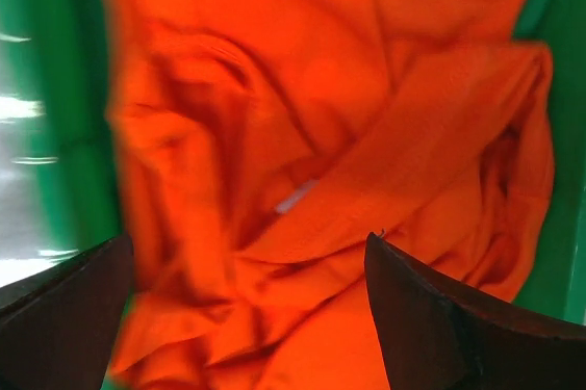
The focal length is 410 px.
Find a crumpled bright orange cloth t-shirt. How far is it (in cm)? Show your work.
Pixel: (315, 155)
Edges: (121, 197), (550, 192)
Apparent span = sqrt((550 - 121)^2 + (197 - 192)^2) = 429 px
True span ≈ 20.9 cm
Distance from the camera = focal length * true span / apparent span = 410 * 20.9 / 429 = 20.0 cm
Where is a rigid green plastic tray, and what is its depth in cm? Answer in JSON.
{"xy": [45, 150], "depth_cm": 15.5}
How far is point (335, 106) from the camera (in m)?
0.197
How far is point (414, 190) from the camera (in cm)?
20.1
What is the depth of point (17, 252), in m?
0.223
